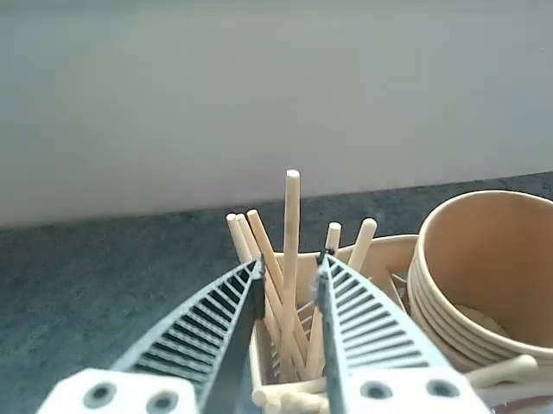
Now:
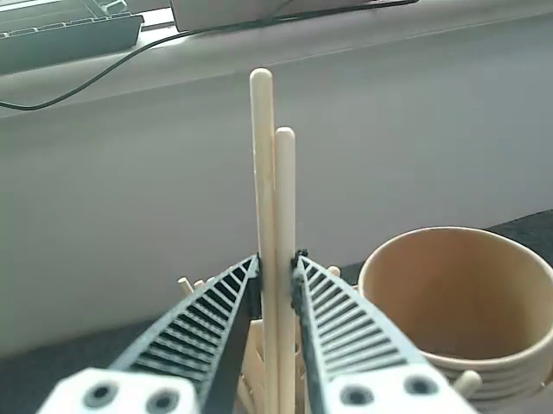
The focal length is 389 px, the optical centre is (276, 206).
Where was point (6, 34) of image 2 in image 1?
out of view
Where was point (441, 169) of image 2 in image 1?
[487, 107]
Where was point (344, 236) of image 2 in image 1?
[368, 163]
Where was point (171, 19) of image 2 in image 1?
out of view
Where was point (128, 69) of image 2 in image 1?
out of view
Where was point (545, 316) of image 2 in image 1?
out of view
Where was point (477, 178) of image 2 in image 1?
[520, 121]
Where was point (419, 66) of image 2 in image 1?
out of view
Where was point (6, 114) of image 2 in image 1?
out of view
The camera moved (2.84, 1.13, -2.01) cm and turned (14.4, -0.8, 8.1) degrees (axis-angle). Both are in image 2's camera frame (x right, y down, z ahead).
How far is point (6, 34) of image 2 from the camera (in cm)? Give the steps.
In image 1: out of view, so can't triangulate
Estimated depth ≈ 26.5 cm
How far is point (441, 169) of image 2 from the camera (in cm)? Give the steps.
In image 1: (487, 107)
Lens distortion: small
Corrected for the turn = (487, 107) rotated by (-14.4, 0.8, -8.1) degrees = (477, 178)
Disparity in x = 477 - 441 = 36 px
Pixels from centre = 477 - 276 = 201 px
Depth = (focal length × move right - pixels from centre × move ahead) / disparity = (389 × 2.84 - 201 × (-2.01)) / 36 = (1104.76 - (-404.01)) / 36 = 1508.77 / 36 = 41.9 cm
